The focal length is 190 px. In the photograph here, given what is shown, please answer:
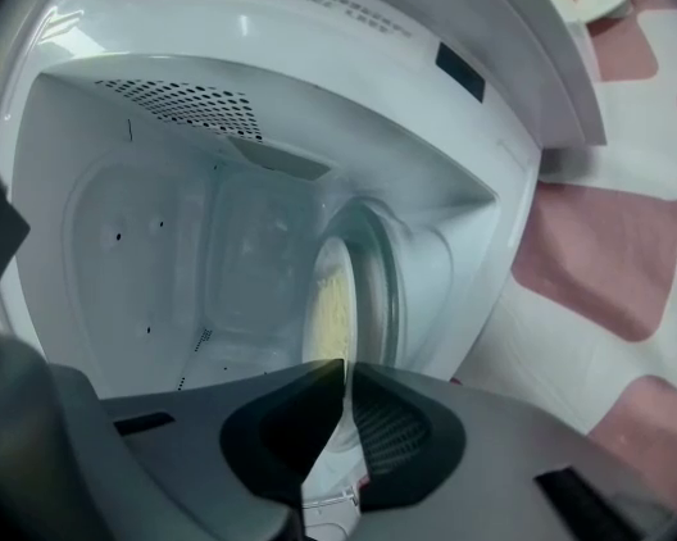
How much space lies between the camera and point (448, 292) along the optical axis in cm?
8.3

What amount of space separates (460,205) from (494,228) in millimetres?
18

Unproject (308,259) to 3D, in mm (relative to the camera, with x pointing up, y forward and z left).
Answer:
(17, 300, 47)

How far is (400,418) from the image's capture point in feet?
0.211

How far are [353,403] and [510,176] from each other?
13.9 centimetres

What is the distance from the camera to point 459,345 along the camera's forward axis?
0.087 meters

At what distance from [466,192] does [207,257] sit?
0.998 feet

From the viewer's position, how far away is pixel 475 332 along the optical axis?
0.085 meters

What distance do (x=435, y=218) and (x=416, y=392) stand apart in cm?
8.2

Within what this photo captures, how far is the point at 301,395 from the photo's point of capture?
72 mm

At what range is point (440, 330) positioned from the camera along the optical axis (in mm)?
85

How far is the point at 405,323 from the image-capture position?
105 mm

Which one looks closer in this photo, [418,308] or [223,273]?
[418,308]

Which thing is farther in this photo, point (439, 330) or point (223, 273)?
point (223, 273)

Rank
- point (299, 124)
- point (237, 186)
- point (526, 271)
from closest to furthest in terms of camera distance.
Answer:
point (299, 124) → point (526, 271) → point (237, 186)

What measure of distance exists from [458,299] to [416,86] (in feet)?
0.268

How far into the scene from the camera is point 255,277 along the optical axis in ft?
0.963

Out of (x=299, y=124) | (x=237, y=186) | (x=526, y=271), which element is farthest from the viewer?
(x=237, y=186)

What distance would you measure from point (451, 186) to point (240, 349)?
1.194 feet

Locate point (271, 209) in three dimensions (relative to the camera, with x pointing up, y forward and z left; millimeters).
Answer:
(87, 265, 98)

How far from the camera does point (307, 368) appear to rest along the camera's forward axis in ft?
0.304

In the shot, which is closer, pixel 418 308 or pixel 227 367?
pixel 418 308

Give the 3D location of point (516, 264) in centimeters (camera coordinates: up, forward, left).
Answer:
(0.2, 8.5, -10.0)
